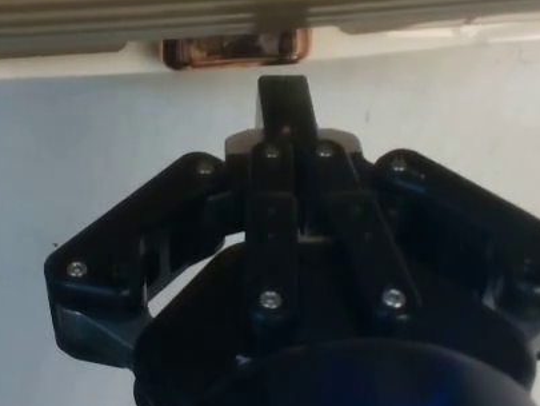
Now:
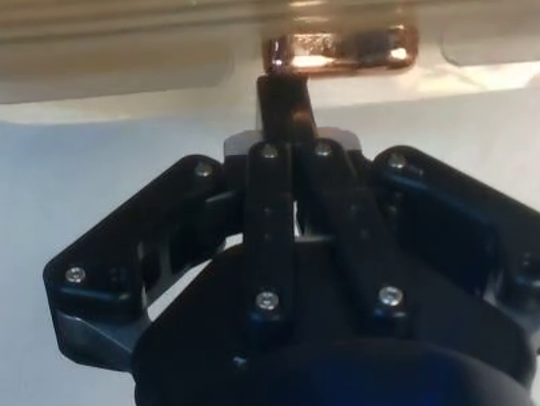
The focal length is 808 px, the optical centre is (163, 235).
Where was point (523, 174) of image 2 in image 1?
[458, 114]
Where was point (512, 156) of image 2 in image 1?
[447, 94]
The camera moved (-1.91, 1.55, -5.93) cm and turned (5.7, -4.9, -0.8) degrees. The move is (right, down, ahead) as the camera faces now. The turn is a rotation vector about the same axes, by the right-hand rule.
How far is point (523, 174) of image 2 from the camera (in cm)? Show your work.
In image 1: (458, 114)
Lens distortion: small
Without the rotation = (458, 114) rotated by (-5.7, 4.9, 0.8) degrees = (537, 197)
Shift in y = 197 - 174 = 23 px
Pixels from centre = 197 - 235 = -38 px
Depth = (focal length * move down - pixels from centre * move ahead) / shift = (808 * 1.55 - (-38) * (-5.93)) / 23 = (1252.4 - 225.34) / 23 = 1027.06 / 23 = 44.7 cm
